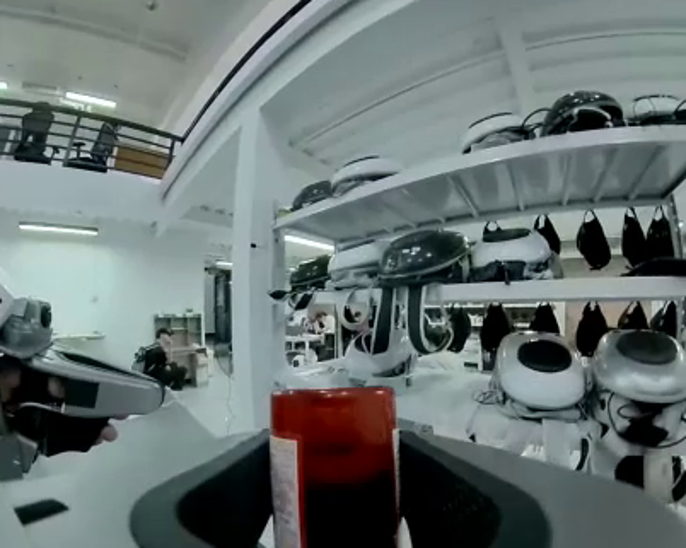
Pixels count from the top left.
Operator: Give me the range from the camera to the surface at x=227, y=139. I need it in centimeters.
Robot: Approximately 182.1 centimeters.
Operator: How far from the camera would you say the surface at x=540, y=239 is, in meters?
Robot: Somewhere near 0.785 meters.
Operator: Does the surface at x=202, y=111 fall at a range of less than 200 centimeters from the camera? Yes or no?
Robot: No
